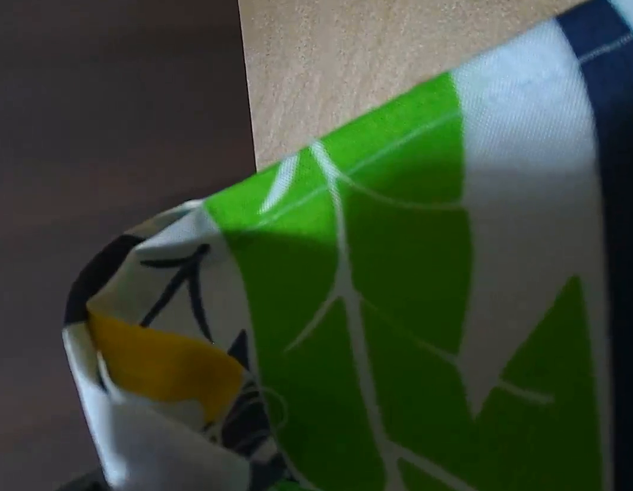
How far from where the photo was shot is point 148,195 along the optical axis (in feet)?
2.523

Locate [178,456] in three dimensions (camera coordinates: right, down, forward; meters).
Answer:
(-0.022, 0.036, 0.095)

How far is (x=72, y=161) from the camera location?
2.263 feet

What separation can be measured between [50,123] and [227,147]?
267 millimetres

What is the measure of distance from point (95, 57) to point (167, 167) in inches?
6.82

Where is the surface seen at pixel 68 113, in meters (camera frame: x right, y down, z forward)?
(-0.297, -0.169, 0.677)

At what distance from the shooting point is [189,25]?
0.776 meters

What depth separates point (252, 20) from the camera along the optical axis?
22.3 centimetres

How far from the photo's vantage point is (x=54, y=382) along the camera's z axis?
708 mm

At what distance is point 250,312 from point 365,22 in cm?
10.4

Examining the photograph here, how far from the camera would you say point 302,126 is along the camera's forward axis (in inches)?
8.47

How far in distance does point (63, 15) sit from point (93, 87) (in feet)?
0.305

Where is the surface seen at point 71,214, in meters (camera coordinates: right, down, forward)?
(-0.304, -0.045, 0.699)

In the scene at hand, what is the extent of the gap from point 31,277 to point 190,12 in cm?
41.5

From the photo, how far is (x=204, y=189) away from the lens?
2.720 feet

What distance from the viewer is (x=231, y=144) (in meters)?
0.851

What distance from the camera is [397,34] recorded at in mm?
178
